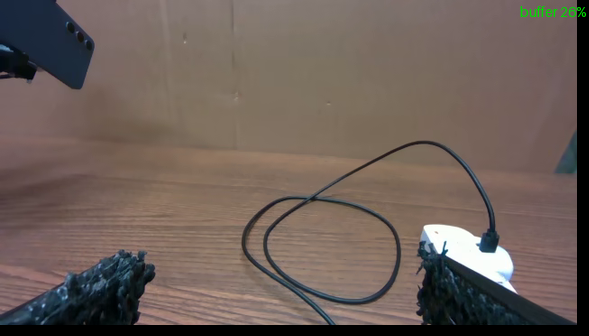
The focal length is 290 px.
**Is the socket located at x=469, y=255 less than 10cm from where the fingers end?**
No

